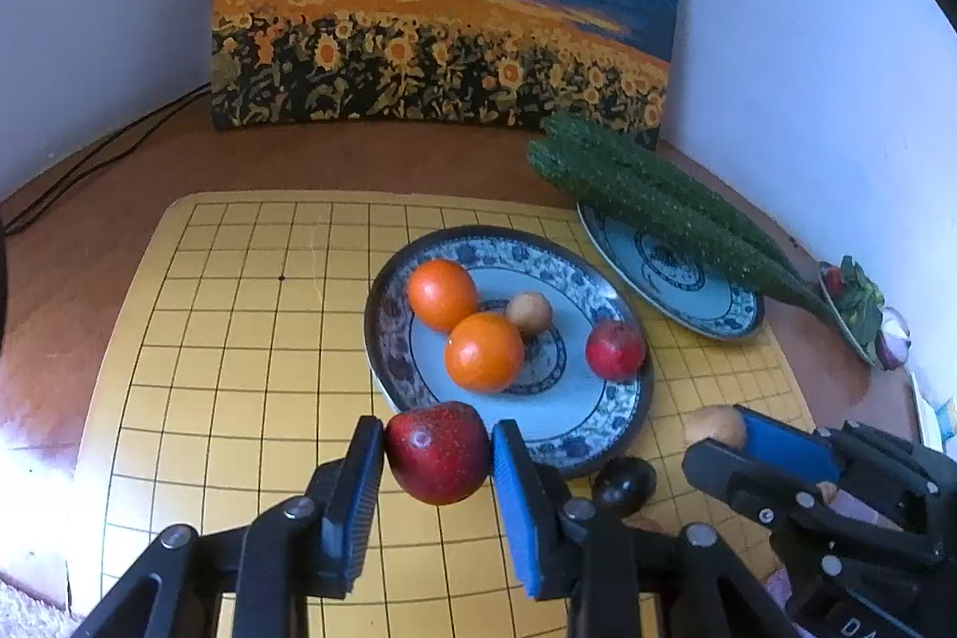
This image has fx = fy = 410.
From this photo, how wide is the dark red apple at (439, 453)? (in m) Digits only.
0.029

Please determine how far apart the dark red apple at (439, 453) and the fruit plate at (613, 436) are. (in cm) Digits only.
10.4

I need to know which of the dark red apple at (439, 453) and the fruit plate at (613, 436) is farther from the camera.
fruit plate

